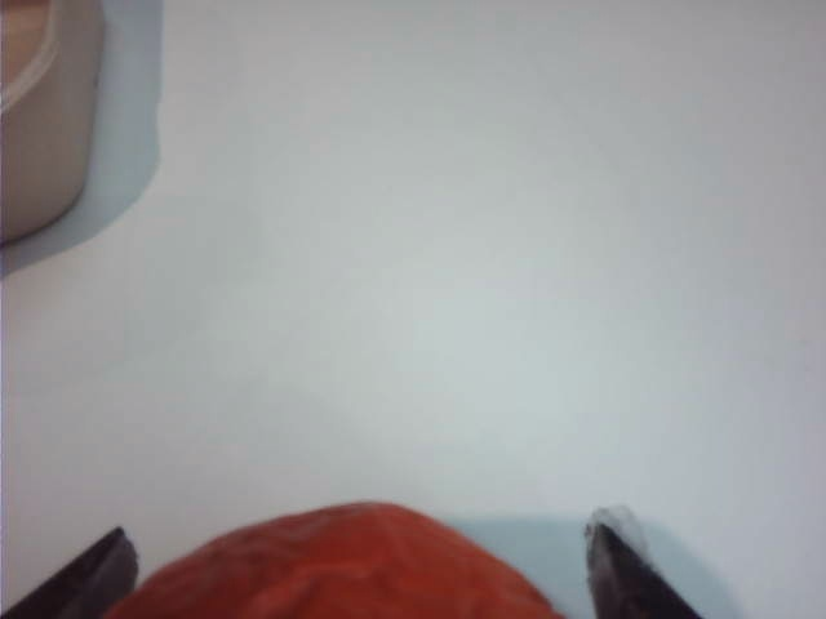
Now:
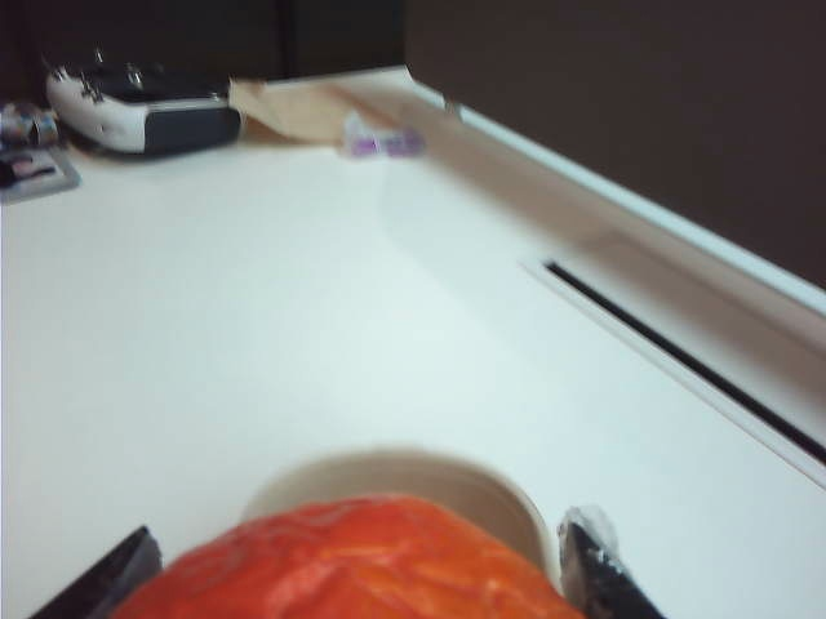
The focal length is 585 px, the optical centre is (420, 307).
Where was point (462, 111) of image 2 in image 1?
out of view
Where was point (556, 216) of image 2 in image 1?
out of view
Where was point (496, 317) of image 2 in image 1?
out of view
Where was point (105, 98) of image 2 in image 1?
out of view
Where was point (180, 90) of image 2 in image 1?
out of view
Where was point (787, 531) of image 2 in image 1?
out of view
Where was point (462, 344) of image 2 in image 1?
out of view
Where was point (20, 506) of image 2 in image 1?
out of view
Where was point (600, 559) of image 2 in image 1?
on the gripper
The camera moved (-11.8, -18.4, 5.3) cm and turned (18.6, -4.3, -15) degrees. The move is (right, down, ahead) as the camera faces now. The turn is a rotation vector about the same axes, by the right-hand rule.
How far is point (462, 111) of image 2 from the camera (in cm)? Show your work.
In image 1: out of view, so can't triangulate
Depth ≈ 76.8 cm
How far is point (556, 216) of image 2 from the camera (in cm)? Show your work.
In image 1: out of view, so can't triangulate
Depth ≈ 54.9 cm
